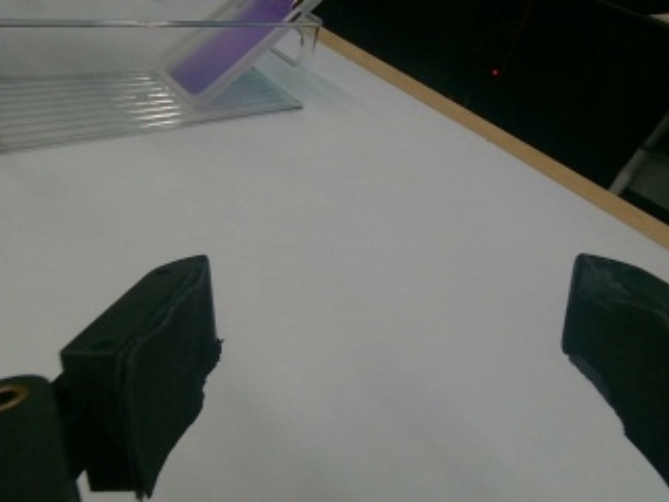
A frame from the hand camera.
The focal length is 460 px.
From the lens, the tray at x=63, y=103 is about 32.0cm away.
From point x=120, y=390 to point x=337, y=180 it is 27.5cm.
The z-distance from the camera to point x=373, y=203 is 31.4cm.
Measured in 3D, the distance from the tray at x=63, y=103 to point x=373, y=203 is 22.7cm.
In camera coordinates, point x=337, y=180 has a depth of 32.6cm.
